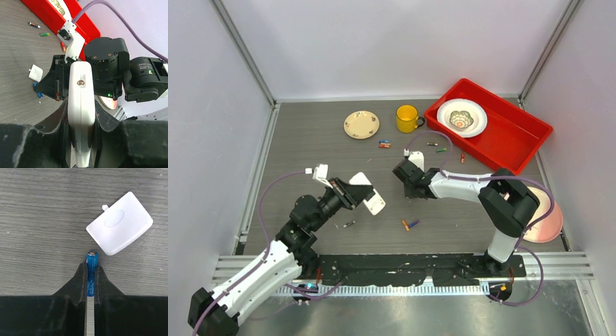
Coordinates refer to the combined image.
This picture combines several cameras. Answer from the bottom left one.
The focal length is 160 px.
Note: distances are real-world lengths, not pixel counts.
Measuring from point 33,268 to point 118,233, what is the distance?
0.087 meters

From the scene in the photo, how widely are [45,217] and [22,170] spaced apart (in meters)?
0.042

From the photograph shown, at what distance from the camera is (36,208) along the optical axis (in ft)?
0.466

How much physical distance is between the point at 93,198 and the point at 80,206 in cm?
1.3

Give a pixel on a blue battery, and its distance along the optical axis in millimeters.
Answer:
(92,259), 142 millimeters

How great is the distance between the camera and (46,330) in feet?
0.125

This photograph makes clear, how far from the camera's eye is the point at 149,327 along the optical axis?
0.029 metres

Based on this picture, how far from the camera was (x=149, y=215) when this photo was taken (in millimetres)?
129

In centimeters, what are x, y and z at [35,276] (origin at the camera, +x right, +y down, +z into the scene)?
(-4.7, 2.4, 16.2)

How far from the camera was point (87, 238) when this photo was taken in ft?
0.476

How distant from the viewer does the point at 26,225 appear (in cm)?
14.7

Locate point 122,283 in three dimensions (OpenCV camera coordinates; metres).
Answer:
(0.038, 0.030, 0.154)

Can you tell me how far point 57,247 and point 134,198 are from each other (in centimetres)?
8.0

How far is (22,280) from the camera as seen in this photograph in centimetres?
16.4

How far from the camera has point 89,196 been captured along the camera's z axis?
13.4 cm

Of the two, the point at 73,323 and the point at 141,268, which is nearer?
the point at 73,323

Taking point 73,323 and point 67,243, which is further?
point 67,243

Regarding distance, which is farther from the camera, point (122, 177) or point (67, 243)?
point (67, 243)
